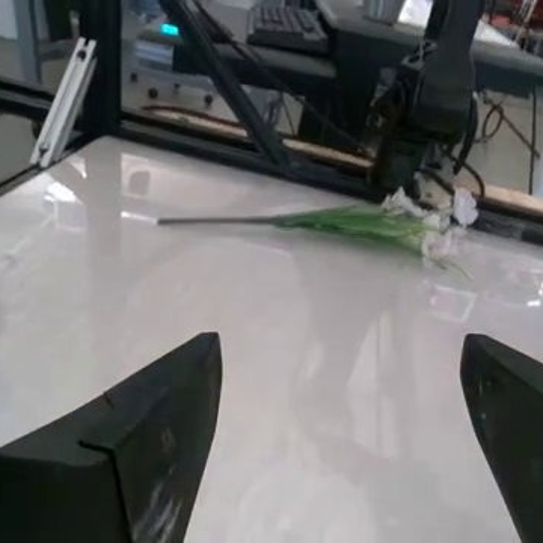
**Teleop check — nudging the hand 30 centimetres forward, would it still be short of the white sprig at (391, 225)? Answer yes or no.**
Yes

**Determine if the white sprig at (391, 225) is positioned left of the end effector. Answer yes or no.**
No

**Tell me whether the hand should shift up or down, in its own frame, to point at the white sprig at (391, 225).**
Down

